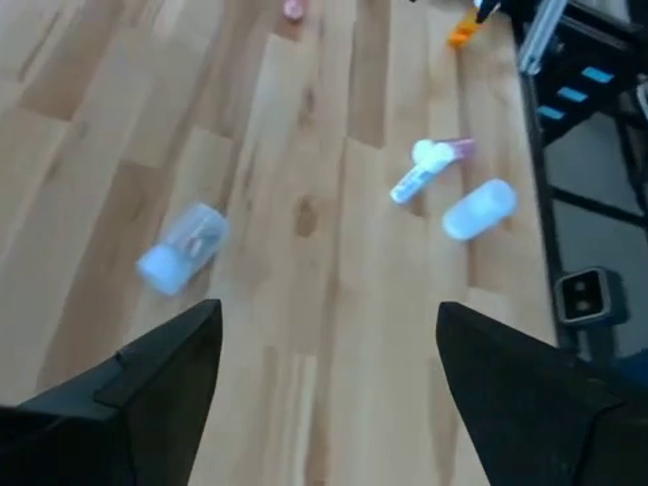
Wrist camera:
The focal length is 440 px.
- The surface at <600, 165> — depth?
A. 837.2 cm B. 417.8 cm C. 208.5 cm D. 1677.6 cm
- C
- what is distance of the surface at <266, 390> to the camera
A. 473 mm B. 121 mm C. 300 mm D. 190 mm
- C
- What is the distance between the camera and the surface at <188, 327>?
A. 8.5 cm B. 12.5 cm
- A
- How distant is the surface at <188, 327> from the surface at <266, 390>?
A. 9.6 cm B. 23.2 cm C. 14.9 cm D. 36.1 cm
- B
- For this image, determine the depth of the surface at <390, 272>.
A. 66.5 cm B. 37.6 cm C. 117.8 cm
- B
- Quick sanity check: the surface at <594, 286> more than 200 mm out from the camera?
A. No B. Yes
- B
